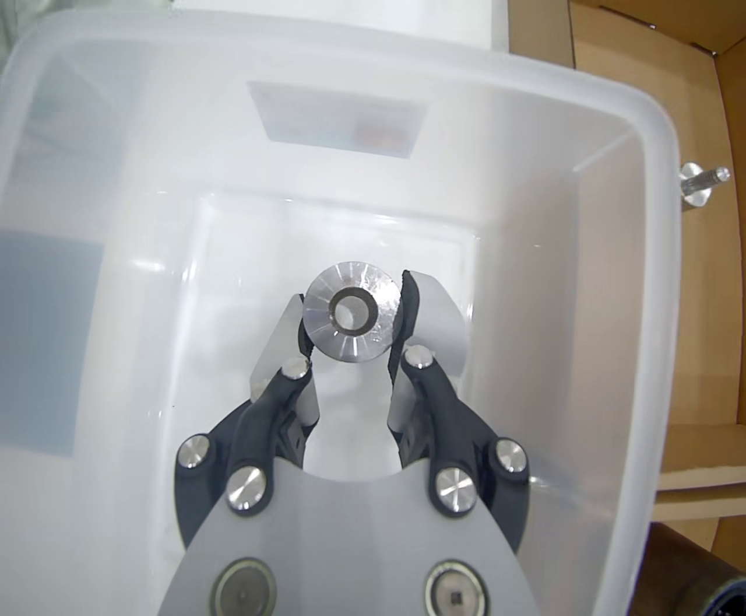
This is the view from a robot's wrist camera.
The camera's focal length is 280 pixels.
How wide is the metal disc at (x=351, y=304) where the fingers would close on it?

35 mm

So which is further, the bolt at (x=454, y=486) or the metal disc at (x=351, y=304)?

the metal disc

